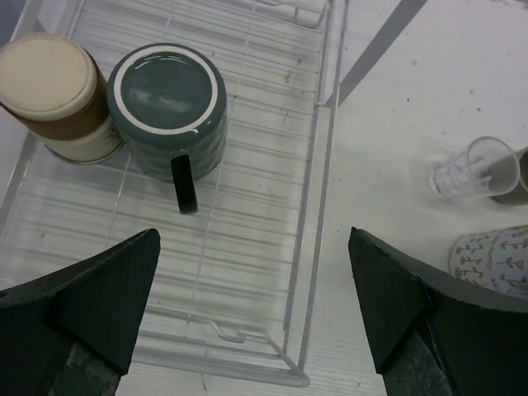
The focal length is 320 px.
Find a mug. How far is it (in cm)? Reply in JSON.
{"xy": [167, 96], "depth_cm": 22.9}
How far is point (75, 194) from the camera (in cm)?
32.7
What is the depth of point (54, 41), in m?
0.22
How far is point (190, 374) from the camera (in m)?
0.31
